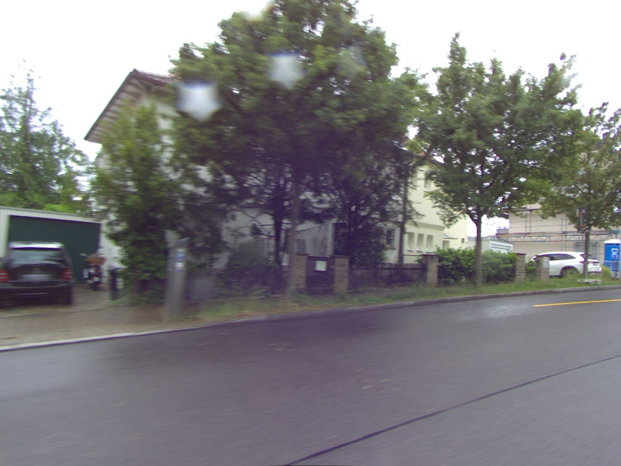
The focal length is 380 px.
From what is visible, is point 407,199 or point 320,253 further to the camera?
point 320,253

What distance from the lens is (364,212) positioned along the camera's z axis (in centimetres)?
1374

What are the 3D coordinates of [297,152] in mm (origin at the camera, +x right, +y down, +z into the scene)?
(-252, -1477, 7312)

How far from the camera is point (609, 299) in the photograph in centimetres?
1016

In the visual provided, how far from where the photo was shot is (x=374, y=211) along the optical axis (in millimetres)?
13482

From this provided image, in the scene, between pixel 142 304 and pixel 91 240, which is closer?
pixel 142 304

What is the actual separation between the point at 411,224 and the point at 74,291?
13.4m

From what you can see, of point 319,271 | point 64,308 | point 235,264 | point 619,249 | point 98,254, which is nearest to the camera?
point 64,308

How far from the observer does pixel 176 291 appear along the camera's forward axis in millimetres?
8351

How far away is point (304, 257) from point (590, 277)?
10.6 m

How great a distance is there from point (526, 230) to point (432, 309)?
27.7 meters

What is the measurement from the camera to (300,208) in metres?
10.7

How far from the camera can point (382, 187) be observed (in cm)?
1287

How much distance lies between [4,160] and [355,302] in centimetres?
2854

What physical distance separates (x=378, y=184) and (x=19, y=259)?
388 inches

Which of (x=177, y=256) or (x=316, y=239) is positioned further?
(x=316, y=239)

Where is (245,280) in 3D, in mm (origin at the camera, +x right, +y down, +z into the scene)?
(-2080, 1444, 12207)

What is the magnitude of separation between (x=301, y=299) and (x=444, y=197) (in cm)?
580

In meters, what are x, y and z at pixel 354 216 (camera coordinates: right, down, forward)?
(1.52, -0.54, 13.15)

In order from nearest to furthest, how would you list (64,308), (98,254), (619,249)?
1. (64,308)
2. (98,254)
3. (619,249)

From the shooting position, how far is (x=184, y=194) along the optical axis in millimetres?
9810

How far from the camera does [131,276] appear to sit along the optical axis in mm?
10251

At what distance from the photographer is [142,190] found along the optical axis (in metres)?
9.32
